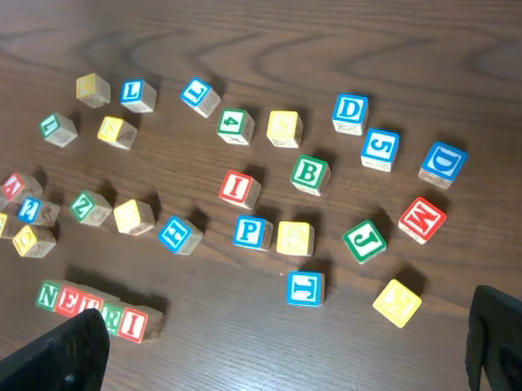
(1) Consider the yellow block @ column 283, row 119. Is the green block @ column 363, row 240 to its right or its left in the image?
Solution: Right
(2) Someone wants to drag the yellow block @ column 283, row 119 to the yellow cube @ column 397, row 303. Do they drag it right or left in the picture?
Solution: Right
(3) To get the yellow block @ column 283, row 119 to the yellow cube @ column 397, row 303, which way does it have to go in the frame: down or up?
Solution: Down
(4) From the yellow cube @ column 397, row 303, which vertical direction in the image leads to the green block @ column 363, row 240? Say up or down.
Solution: Up
